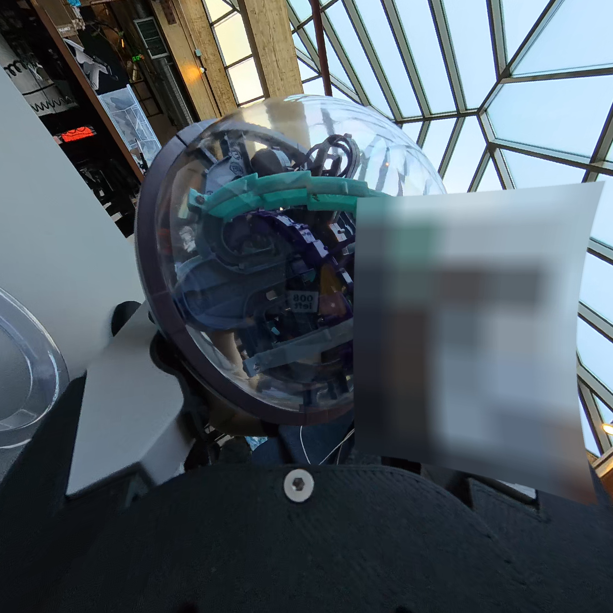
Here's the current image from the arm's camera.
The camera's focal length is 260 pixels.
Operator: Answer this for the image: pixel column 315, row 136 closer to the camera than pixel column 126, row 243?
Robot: Yes
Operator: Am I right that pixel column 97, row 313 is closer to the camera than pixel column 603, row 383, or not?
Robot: Yes
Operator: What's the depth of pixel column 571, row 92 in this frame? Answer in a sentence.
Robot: The camera depth at pixel column 571, row 92 is 299.6 centimetres.
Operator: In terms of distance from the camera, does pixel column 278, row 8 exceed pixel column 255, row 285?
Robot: Yes
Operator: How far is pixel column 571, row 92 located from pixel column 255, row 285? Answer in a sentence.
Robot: The straight-line distance between pixel column 571, row 92 and pixel column 255, row 285 is 492.5 centimetres.
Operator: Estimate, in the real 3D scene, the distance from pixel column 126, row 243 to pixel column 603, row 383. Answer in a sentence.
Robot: The direct distance between pixel column 126, row 243 and pixel column 603, row 383 works out to 548.3 centimetres.
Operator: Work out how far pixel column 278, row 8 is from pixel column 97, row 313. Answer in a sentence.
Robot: The distance separating pixel column 278, row 8 and pixel column 97, row 313 is roughly 488.6 centimetres.
